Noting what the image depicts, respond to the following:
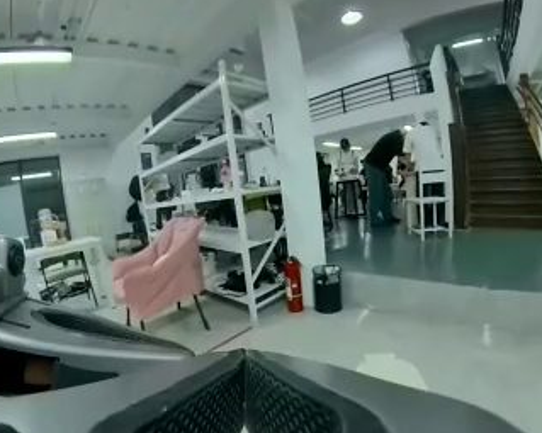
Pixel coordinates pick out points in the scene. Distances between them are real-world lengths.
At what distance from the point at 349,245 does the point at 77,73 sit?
3.867 meters

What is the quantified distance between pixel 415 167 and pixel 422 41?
5.490 metres

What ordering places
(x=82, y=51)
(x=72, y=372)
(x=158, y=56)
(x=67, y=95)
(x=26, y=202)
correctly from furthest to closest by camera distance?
(x=26, y=202) → (x=67, y=95) → (x=158, y=56) → (x=82, y=51) → (x=72, y=372)

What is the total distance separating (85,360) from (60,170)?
6254 mm

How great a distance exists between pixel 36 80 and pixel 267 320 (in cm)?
382.8

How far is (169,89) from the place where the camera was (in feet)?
10.765

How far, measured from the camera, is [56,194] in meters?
4.403

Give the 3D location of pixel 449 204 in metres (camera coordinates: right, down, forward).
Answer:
(2.024, -0.151, 2.639)

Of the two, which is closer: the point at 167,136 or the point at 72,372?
the point at 72,372

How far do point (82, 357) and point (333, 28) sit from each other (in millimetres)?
8000

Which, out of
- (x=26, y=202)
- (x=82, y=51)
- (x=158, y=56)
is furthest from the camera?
(x=26, y=202)

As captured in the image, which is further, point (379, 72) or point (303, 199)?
point (379, 72)

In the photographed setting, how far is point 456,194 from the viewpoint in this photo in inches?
109.33

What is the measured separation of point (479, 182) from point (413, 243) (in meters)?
1.720

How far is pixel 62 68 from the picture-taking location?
2.270m

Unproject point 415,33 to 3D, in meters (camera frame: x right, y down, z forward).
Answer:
(3.950, -4.947, 5.733)

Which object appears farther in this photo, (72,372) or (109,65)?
(109,65)

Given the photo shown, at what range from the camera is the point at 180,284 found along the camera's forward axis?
1693 millimetres

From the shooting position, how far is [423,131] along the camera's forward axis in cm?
278.2

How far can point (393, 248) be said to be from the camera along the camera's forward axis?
2.353 metres

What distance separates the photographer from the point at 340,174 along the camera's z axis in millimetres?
4628

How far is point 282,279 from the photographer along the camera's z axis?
211.5cm

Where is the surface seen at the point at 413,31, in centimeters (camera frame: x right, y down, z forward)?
(391.5, -500.4, 574.2)
